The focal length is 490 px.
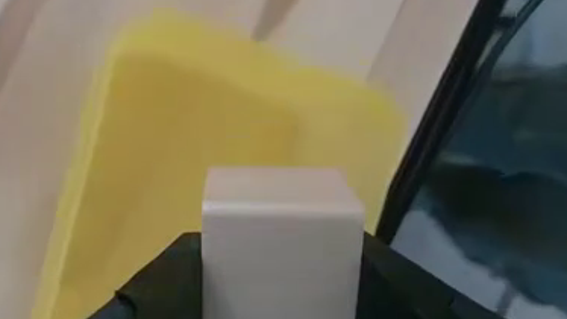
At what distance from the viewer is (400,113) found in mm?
306

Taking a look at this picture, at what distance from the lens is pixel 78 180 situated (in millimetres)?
214

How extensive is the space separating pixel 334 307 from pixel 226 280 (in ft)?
0.070

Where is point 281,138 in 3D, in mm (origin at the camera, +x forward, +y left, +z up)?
(264, 2, 11)

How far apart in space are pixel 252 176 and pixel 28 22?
14.6 cm

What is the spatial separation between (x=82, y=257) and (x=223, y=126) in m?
0.093

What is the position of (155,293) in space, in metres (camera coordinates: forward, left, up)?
(0.073, 0.020, -0.020)

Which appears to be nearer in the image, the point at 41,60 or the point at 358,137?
the point at 41,60

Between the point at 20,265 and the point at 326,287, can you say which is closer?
the point at 326,287

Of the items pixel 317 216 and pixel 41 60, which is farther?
pixel 41 60

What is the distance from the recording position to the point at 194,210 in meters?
0.245

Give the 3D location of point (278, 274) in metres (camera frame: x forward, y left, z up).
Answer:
(0.093, 0.001, -0.022)

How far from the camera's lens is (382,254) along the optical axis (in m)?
0.095

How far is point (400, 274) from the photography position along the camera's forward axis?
86mm

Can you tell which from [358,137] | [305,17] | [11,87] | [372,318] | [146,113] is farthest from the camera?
[358,137]

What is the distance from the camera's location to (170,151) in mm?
234

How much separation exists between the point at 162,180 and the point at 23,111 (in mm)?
70

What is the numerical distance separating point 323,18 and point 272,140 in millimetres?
70

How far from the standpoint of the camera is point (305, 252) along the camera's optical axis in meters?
0.092

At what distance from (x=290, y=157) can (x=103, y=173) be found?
99 mm

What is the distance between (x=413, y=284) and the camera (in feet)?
0.269

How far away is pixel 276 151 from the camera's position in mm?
263

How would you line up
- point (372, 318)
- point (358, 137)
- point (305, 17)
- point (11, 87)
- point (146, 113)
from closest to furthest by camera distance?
point (372, 318), point (11, 87), point (146, 113), point (305, 17), point (358, 137)
